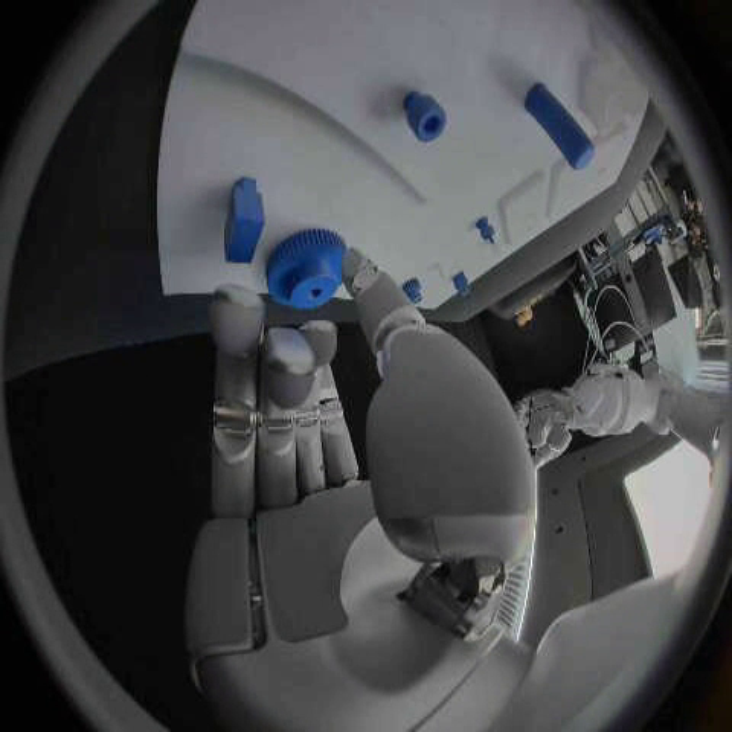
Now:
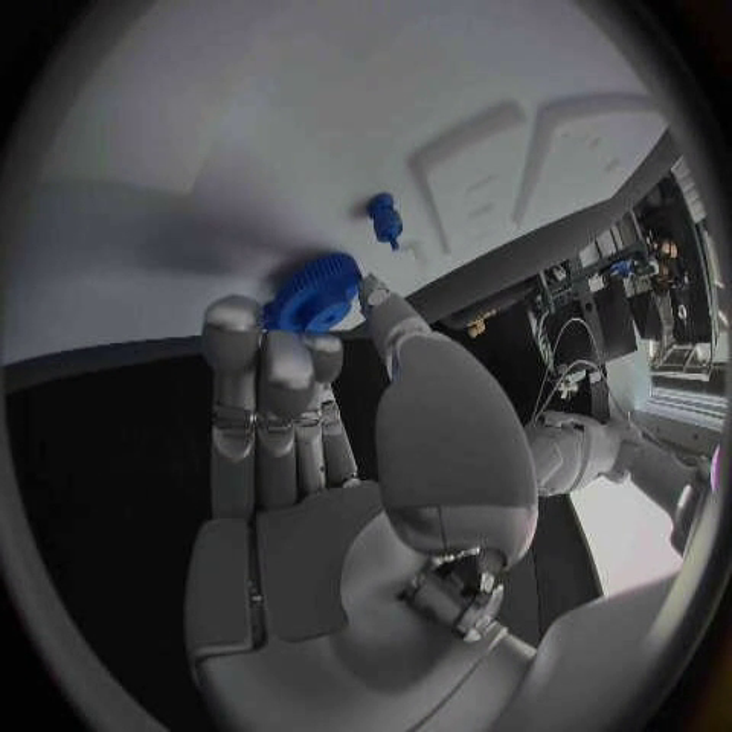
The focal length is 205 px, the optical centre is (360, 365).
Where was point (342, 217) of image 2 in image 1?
[464, 230]
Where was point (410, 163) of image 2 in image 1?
[497, 204]
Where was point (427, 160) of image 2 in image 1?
[504, 203]
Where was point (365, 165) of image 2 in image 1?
[480, 208]
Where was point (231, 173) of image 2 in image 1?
[439, 209]
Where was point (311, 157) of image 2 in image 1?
[465, 206]
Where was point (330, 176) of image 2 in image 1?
[468, 213]
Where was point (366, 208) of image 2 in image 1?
[475, 225]
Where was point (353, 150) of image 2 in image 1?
[479, 203]
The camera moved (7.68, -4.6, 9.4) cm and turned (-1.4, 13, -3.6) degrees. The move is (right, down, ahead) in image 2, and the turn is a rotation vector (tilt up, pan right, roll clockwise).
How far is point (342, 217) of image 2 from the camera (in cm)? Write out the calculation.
Same point in image 1: (464, 230)
Lens distortion: too large to triangulate
Estimated depth ≈ 9.0 cm
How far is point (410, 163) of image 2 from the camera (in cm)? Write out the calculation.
Same point in image 1: (497, 204)
Lens distortion: too large to triangulate
Estimated depth ≈ 7.0 cm
